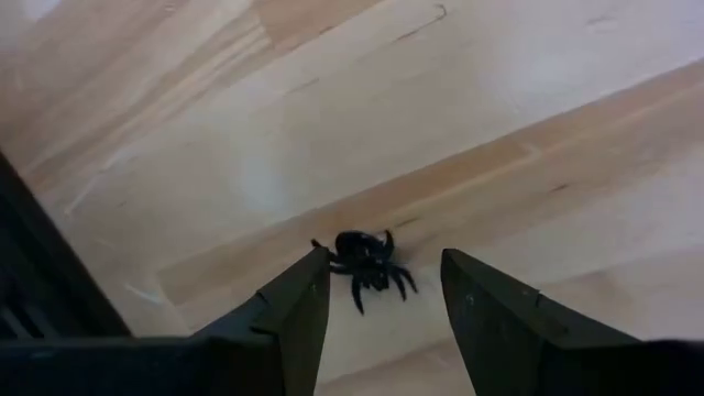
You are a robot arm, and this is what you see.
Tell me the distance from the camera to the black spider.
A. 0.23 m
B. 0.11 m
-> B
